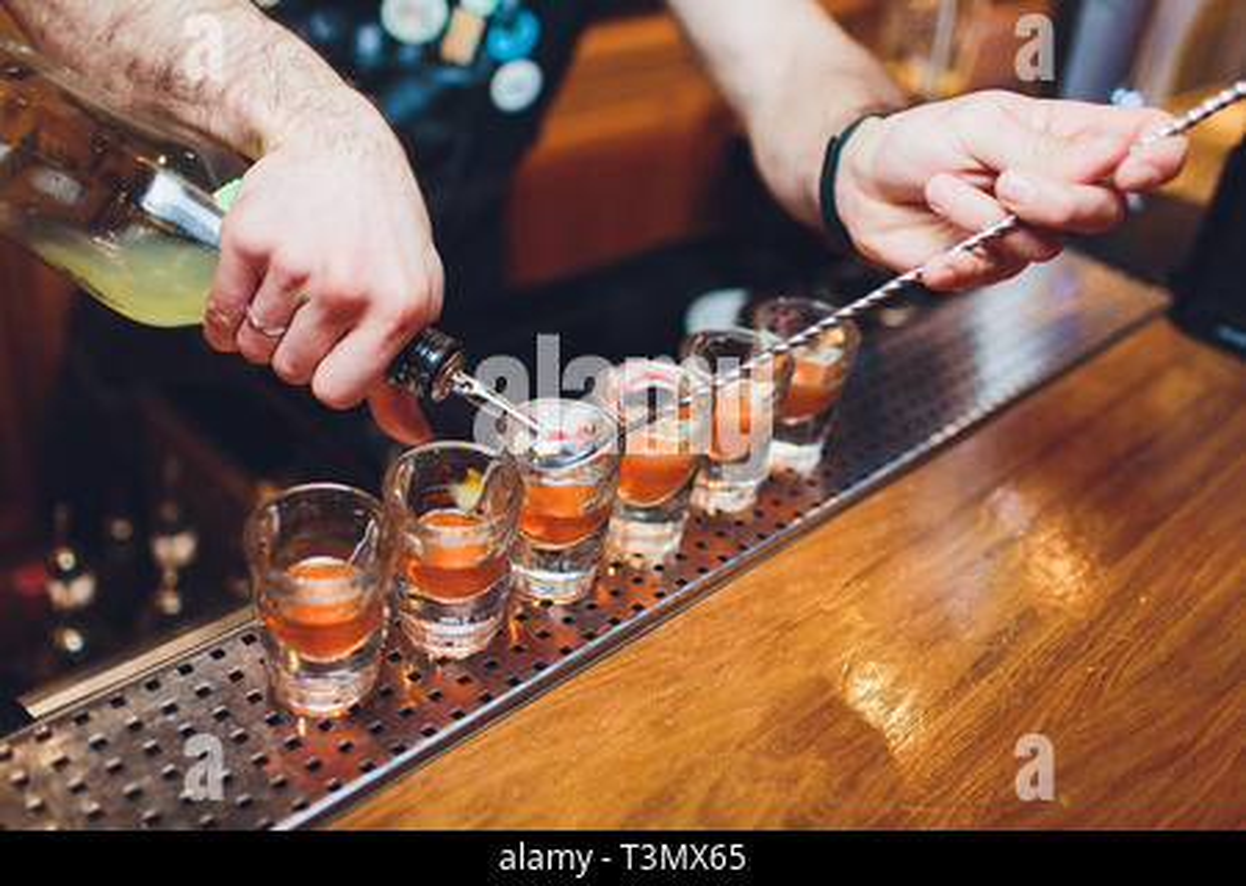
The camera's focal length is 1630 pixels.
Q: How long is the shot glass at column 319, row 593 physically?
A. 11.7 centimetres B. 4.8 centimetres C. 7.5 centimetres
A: C
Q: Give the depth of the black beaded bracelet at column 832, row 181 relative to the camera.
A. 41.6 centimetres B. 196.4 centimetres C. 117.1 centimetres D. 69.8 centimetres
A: D
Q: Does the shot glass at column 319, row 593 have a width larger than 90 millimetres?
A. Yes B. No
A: B
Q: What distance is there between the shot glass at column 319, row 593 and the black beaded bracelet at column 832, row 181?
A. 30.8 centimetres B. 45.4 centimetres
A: A
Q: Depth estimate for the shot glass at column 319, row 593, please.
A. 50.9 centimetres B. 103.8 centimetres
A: A
